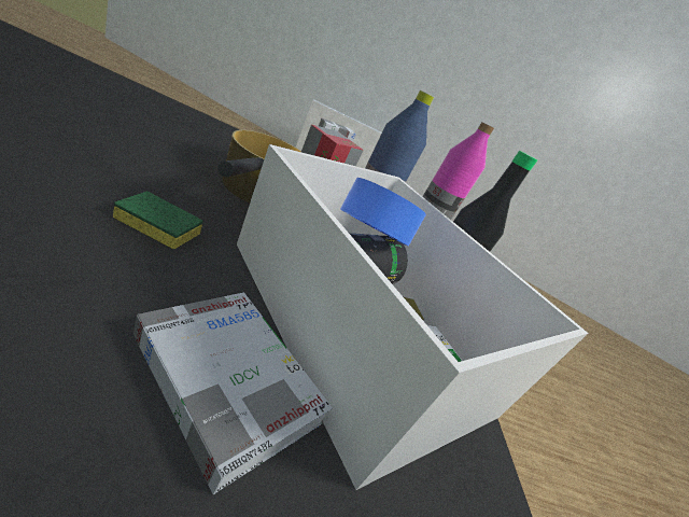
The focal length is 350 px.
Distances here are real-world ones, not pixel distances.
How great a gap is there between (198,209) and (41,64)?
630 mm

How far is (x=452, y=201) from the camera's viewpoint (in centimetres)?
80.3

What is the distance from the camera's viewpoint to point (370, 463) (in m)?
0.31

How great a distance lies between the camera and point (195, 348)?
0.34 metres

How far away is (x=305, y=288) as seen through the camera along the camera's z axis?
0.40 m

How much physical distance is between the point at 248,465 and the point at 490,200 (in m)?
0.46

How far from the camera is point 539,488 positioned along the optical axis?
1.44 meters

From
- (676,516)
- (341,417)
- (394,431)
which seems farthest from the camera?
(676,516)

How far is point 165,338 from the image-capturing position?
33.5 centimetres

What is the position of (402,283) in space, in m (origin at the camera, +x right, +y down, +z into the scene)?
(0.102, 0.045, 0.620)

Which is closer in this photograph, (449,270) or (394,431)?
(394,431)

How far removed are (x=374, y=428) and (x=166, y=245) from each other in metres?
0.36

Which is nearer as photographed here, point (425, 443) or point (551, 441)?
point (425, 443)

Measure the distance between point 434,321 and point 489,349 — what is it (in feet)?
0.32

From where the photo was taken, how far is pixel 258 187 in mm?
502

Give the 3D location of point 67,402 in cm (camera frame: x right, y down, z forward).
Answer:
(-22.3, 11.6, 28.3)

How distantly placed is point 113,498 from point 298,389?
0.16 meters

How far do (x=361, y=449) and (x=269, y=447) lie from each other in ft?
0.27

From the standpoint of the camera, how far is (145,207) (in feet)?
1.62

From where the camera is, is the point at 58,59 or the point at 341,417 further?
the point at 58,59

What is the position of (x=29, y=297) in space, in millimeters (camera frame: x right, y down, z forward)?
(-306, 38, 342)

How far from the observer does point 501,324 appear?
0.48 m

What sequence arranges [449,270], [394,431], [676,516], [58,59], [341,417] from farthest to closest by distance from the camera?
[676,516] → [58,59] → [449,270] → [341,417] → [394,431]
